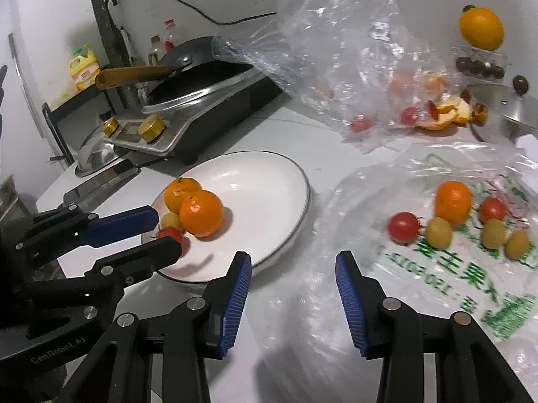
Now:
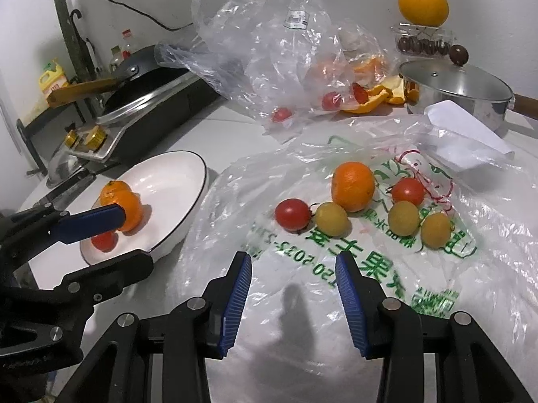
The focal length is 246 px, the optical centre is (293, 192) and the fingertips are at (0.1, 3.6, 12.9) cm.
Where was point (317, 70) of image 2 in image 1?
[398, 84]
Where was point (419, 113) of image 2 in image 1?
[494, 138]
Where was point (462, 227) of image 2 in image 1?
[535, 243]
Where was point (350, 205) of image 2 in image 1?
[454, 220]
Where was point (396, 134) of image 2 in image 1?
[494, 160]
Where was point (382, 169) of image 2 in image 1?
[472, 188]
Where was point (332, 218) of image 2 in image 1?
[443, 232]
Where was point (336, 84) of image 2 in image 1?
[413, 99]
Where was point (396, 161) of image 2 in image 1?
[486, 183]
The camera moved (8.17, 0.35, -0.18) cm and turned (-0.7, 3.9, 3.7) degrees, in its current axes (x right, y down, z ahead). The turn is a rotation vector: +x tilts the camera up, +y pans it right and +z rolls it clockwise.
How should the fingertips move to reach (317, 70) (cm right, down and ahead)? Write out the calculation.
Match in image 1: (398, 84)
Lens distortion: too large to triangulate
Depth by eye ≈ 29.7 cm
Right of the camera ≈ 3.3 cm
Down from the camera ≈ -16.2 cm
From the fingertips = (right, down, depth) - fingertips = (3.3, -16.2, 29.7) - (0.1, 3.6, 12.9) = (3.2, -19.8, 16.8) cm
Between the fingers? no
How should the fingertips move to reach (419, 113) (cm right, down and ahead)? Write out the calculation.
Match in image 1: (494, 138)
Lens distortion: too large to triangulate
Depth by eye ≈ 28.4 cm
Right of the camera ≈ 16.8 cm
Down from the camera ≈ -10.6 cm
From the fingertips = (right, down, depth) - fingertips = (16.8, -10.6, 28.4) - (0.1, 3.6, 12.9) = (16.7, -14.2, 15.5) cm
Between the fingers? no
